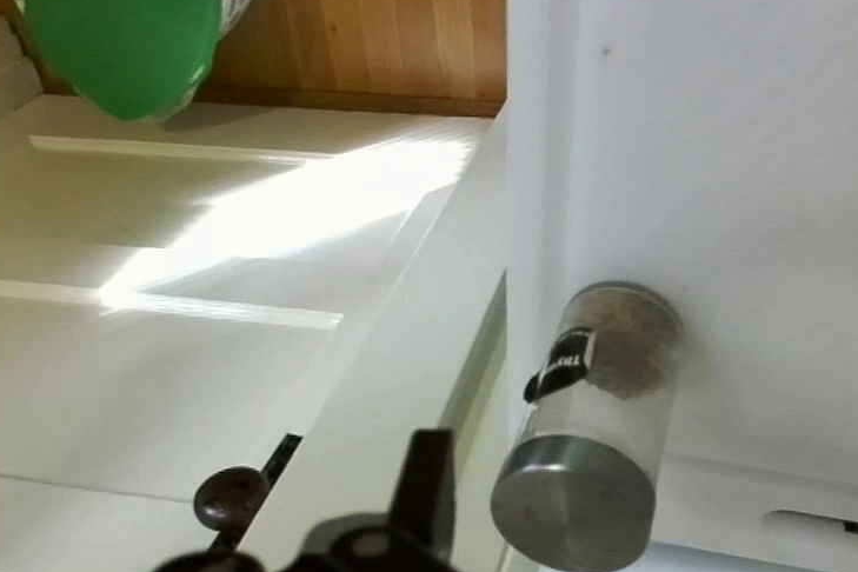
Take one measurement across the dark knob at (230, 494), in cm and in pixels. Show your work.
Real span: about 5.3 cm
Endpoints: (210, 529), (247, 467)
Span in pixels = sqrt((247 - 210)^2 + (529 - 467)^2) = 72 px
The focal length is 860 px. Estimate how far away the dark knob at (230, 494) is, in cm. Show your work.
Depth = focal length * real span / span in pixels = 860 * 5.3 / 72 = 63.3 cm
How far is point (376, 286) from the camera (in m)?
1.011
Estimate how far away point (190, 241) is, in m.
1.124
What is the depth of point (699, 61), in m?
0.243
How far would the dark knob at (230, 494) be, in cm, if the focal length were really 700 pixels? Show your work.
Depth = focal length * real span / span in pixels = 700 * 5.3 / 72 = 51.5 cm
